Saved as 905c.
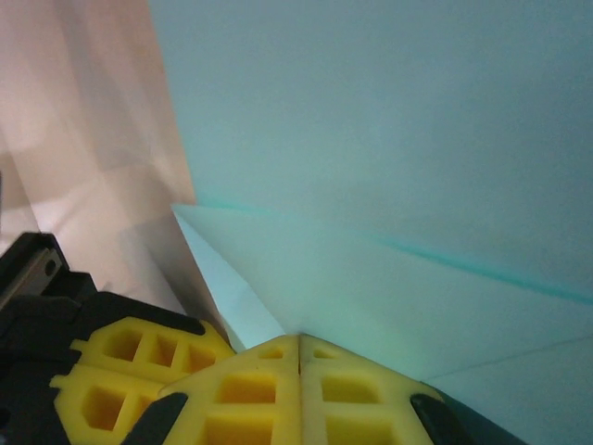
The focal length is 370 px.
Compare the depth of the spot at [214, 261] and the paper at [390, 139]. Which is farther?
the spot at [214, 261]
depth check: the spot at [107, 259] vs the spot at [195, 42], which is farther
the spot at [107, 259]
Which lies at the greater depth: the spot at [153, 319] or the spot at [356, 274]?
the spot at [153, 319]
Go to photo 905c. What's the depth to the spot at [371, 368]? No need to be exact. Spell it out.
seven centimetres
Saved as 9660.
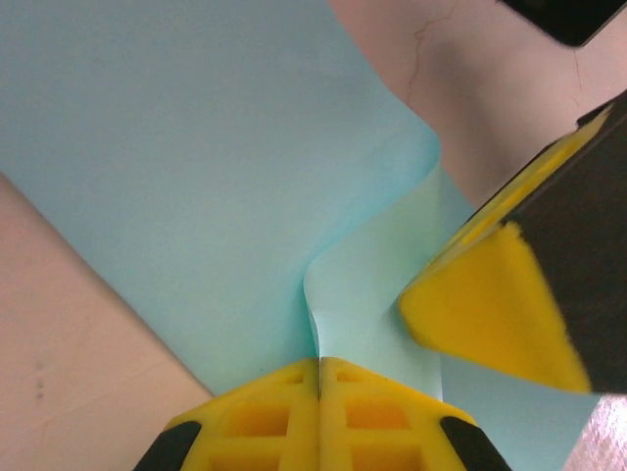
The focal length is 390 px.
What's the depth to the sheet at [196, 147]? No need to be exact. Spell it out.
nine centimetres
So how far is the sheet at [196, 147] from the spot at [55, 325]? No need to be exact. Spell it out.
five centimetres
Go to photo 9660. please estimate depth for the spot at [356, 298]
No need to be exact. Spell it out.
ten centimetres
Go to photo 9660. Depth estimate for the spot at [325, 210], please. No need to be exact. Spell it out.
eleven centimetres
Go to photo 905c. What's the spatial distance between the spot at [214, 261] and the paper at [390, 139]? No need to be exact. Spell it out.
seven centimetres
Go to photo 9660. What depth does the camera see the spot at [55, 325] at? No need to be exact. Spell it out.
seven centimetres
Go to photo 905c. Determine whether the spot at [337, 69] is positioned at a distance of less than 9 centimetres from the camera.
yes
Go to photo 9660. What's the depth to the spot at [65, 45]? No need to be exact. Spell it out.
eight centimetres
